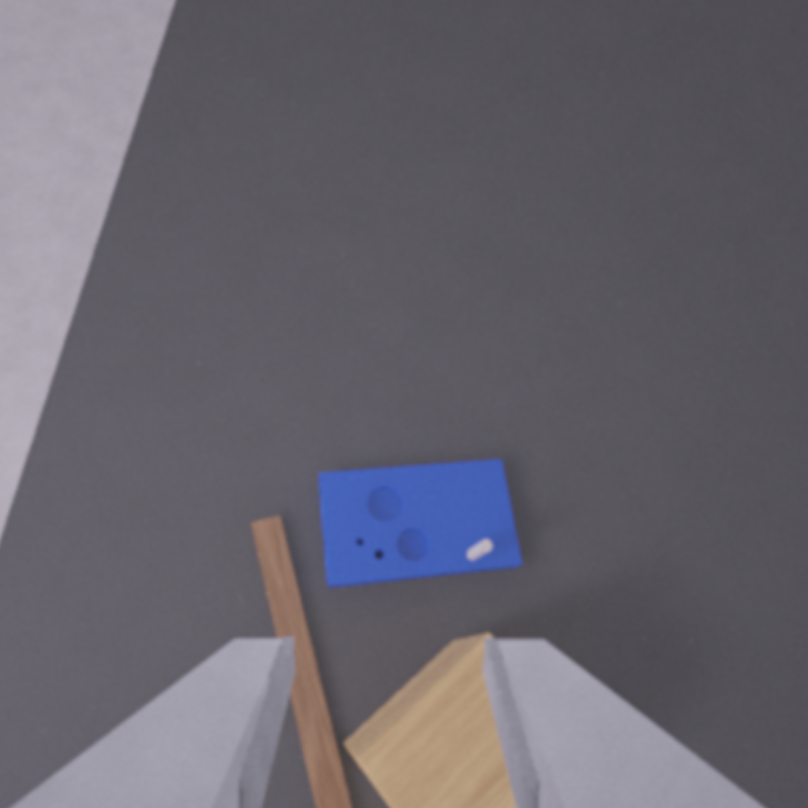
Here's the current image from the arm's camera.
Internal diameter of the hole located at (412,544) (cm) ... 2.2 centimetres
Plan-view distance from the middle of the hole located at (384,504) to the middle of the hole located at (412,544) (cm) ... 3.4 centimetres
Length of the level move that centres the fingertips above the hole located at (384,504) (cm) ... 11.8 centimetres
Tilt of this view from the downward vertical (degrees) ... 25°
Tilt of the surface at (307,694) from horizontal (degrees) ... 0°
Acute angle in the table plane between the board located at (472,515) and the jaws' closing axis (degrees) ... 7°
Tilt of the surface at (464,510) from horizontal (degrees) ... 0°
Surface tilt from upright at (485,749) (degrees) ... 90°
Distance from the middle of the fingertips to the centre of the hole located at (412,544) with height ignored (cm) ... 10.4 centimetres
